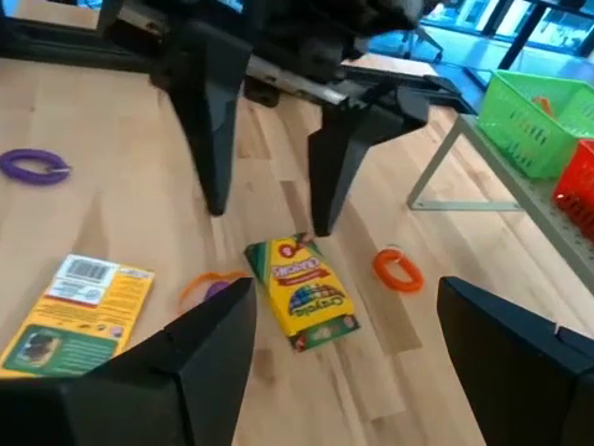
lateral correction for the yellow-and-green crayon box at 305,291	left
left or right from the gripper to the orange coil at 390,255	right
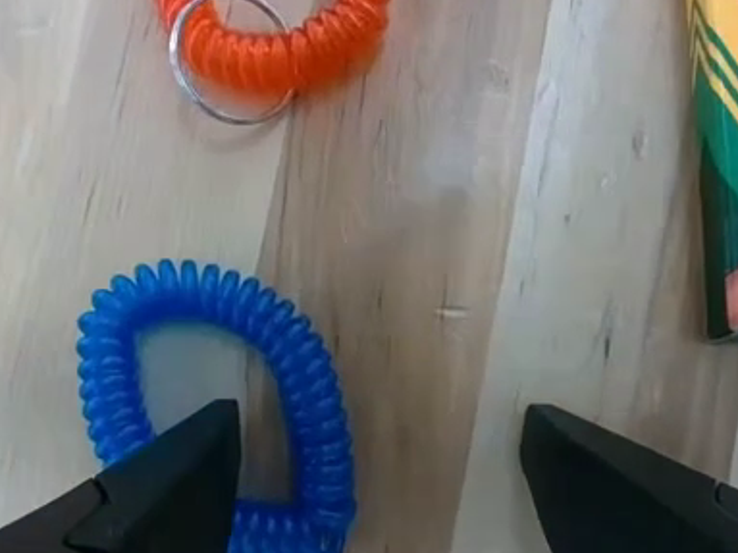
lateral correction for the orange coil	left
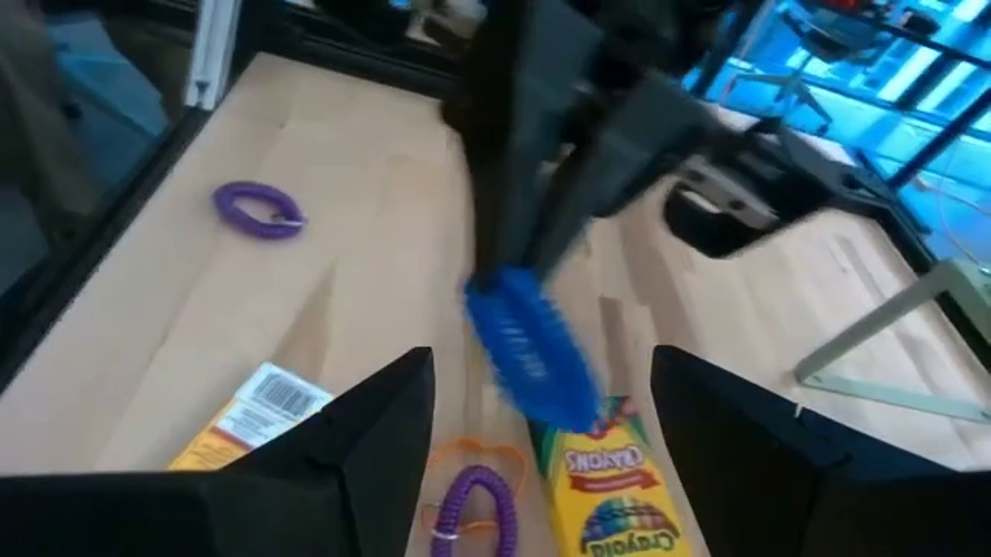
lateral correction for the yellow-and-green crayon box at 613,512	right
